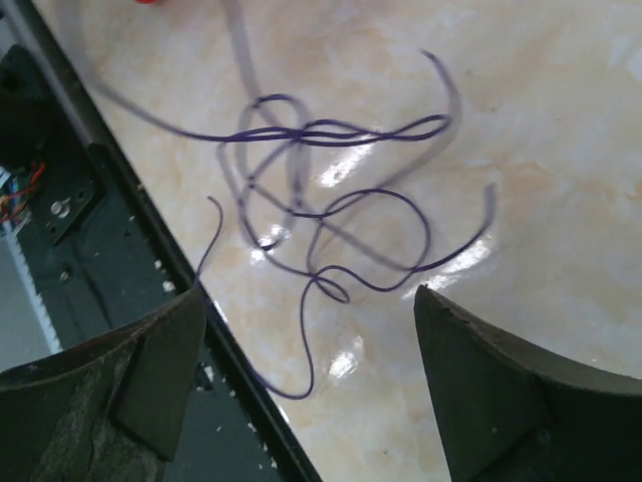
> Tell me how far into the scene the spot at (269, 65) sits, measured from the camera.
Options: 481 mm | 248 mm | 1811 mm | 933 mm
248 mm
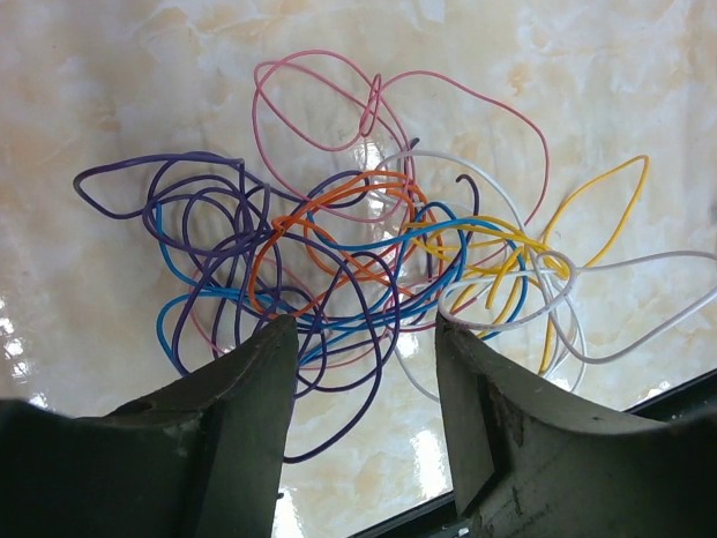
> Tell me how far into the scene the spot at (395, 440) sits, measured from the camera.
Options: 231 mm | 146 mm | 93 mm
231 mm
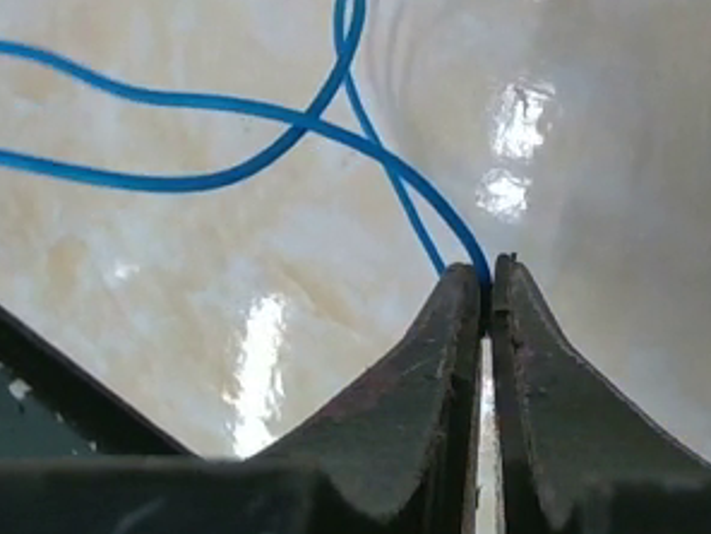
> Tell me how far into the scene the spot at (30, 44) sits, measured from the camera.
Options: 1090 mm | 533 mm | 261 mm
261 mm
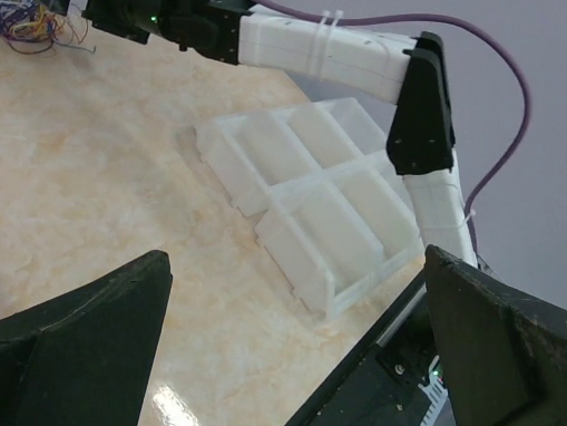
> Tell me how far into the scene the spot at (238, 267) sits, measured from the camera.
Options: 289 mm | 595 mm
595 mm
